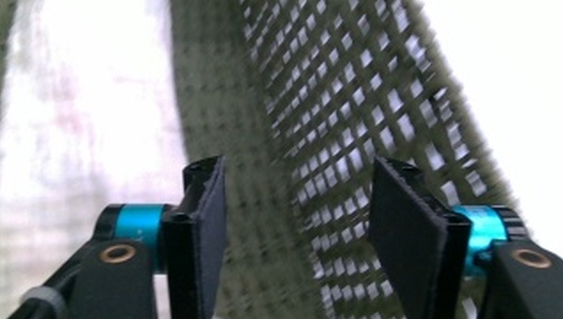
Q: How much further from the lens than pixel (243,303) is pixel (493,128)?
A: roughly 16.1 cm
Q: What is the true 3D distance from pixel (91,55) to pixel (229,272)?
A: roughly 13.2 cm
Q: Guess how far the cloth at pixel (82,91) is from the lens.
A: roughly 18.6 cm
Q: Which is farther from the spot the photo was taken from, pixel (176,153) or pixel (409,204)?
A: pixel (176,153)
Q: So how far away from us is pixel (262,29) in this picture?
A: roughly 23.0 cm
